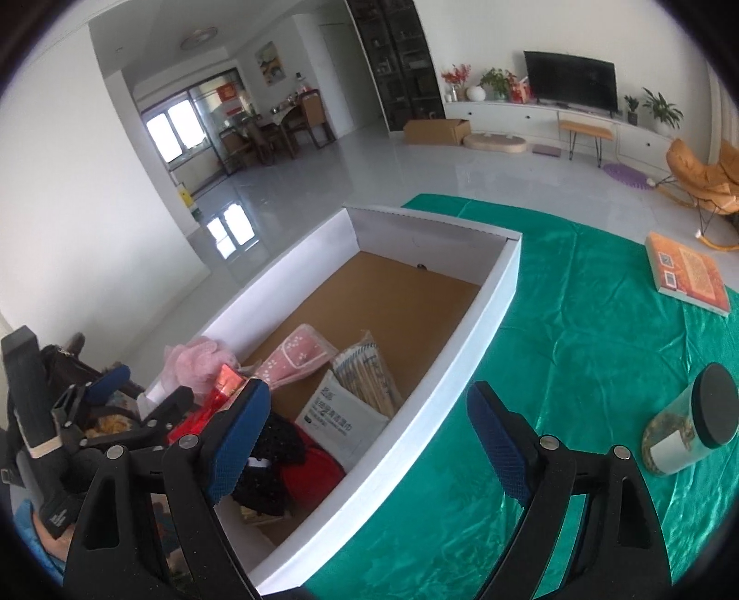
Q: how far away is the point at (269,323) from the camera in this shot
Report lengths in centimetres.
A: The depth is 46.1 centimetres.
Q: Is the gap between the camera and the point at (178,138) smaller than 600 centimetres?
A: Yes.
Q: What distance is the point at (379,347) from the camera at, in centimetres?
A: Looks like 39.7 centimetres.
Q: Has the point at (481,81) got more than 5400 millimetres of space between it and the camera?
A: No.
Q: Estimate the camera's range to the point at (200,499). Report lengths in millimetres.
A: Roughly 51 millimetres.
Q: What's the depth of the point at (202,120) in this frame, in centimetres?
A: 389.5 centimetres or so.
